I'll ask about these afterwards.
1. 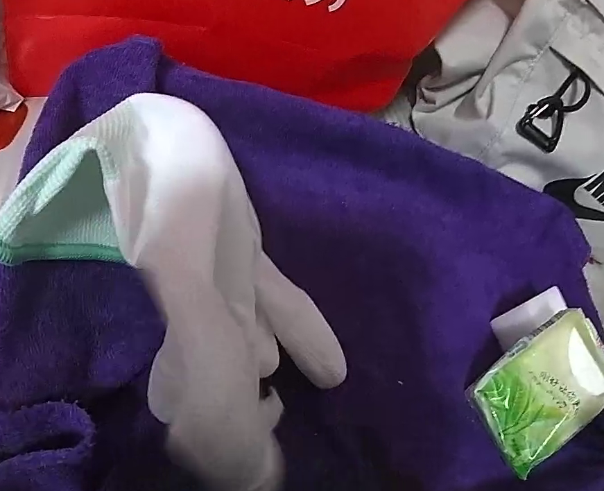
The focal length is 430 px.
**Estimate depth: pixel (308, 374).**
5.9 inches

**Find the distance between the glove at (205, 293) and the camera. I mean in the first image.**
4.4 inches

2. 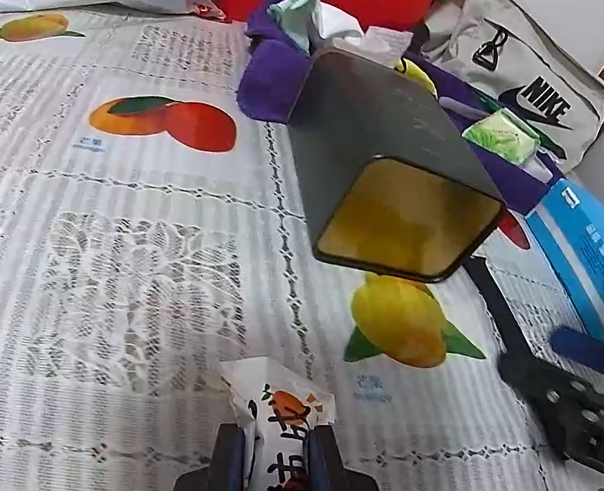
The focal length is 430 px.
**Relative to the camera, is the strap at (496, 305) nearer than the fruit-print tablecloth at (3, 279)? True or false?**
false

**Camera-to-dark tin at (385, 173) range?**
6.4 inches

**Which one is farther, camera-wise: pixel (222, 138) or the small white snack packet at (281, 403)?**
pixel (222, 138)

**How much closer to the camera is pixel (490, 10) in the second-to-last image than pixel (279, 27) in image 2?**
3.7 inches

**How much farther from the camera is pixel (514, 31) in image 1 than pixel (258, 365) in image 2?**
3.8 inches

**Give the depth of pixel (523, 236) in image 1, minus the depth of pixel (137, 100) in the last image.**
1.9 inches

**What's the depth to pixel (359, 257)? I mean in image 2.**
7.8 inches

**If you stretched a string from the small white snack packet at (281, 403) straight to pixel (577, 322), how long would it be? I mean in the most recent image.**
10.7 inches

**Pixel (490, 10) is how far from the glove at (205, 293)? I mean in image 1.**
10.1 inches

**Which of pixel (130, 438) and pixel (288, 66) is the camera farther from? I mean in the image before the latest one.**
pixel (288, 66)

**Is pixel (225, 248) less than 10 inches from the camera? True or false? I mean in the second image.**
true

